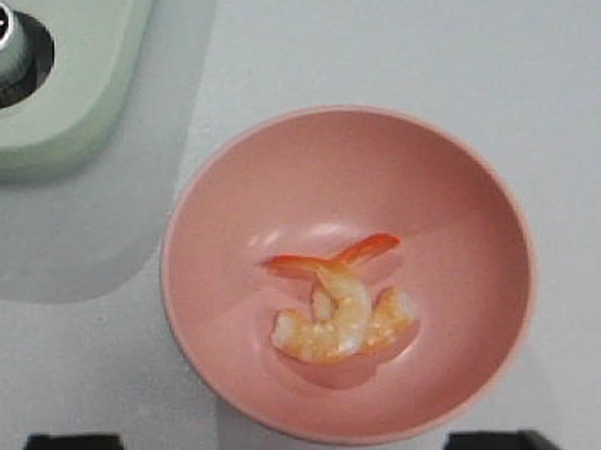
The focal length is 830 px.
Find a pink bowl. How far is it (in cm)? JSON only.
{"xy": [317, 180], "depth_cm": 34.9}
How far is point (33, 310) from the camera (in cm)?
36.4
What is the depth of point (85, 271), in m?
0.371
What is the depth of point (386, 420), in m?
0.308
